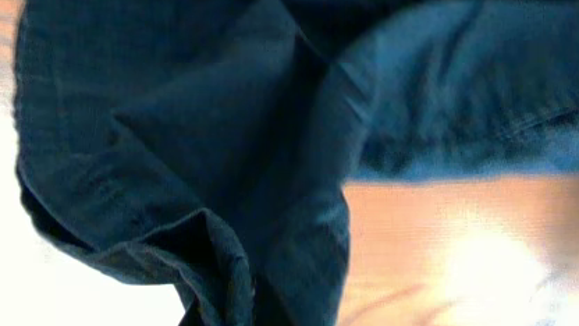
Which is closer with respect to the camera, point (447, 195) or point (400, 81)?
point (400, 81)

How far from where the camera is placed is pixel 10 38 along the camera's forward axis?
0.231 meters

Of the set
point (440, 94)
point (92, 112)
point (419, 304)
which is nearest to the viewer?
point (92, 112)

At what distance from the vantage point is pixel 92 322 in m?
0.320

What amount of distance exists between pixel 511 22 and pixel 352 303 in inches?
10.25

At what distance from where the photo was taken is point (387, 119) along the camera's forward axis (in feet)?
0.995

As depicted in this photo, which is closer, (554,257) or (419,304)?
(419,304)

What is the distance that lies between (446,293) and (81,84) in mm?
388

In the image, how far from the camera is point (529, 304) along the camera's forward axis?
532 mm

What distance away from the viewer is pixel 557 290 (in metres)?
0.543

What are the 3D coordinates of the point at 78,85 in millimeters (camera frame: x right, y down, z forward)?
(-123, -45, 250)

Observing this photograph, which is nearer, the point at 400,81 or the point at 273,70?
the point at 273,70

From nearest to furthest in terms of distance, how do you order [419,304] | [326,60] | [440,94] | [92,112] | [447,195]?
[92,112], [326,60], [440,94], [447,195], [419,304]

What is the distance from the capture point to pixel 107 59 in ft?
0.832

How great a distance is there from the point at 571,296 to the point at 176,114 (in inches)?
20.48

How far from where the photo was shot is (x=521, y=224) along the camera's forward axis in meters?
0.474

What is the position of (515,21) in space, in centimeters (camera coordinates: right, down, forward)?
(14.2, -9.0, 29.7)

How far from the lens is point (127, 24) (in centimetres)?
25.4

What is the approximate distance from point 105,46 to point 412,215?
0.944ft

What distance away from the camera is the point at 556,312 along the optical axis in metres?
0.559

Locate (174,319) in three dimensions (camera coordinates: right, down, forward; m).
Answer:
(-0.090, 0.121, 0.349)

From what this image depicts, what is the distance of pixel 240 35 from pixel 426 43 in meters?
0.116

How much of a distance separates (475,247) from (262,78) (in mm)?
302
